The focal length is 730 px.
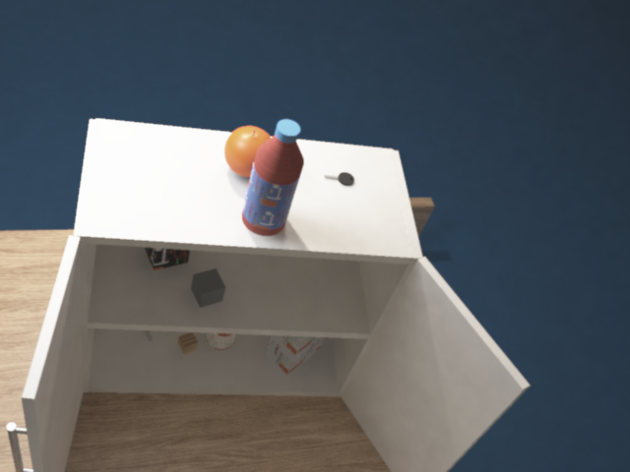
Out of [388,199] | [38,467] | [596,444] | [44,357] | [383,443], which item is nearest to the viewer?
[44,357]

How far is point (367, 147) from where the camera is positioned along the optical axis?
1.216 m

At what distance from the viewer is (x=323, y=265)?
1320 millimetres

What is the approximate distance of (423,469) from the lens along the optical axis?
1254 mm

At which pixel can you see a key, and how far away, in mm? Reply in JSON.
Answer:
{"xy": [343, 178], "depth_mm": 1151}

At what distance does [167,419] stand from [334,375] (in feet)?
1.079

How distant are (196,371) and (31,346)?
30.3 cm

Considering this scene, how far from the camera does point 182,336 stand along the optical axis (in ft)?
4.525

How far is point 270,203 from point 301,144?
0.730 feet

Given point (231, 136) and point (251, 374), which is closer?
point (231, 136)

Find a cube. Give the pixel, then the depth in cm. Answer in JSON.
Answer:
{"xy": [188, 342], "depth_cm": 137.4}

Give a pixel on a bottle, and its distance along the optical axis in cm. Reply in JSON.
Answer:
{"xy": [274, 181], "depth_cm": 96.0}

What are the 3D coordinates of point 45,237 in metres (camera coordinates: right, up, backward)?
(-0.551, -0.003, -1.500)

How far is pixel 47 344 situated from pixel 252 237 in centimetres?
31.3

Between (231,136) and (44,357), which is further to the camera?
(231,136)

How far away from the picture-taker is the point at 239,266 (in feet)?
4.180

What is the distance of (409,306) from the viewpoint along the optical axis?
44.98 inches

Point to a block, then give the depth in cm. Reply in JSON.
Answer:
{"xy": [208, 287], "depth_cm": 118.3}

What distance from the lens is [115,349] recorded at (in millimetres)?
1361

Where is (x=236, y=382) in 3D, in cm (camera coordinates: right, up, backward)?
(-14.7, -27.4, -137.7)

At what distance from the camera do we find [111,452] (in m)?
1.256
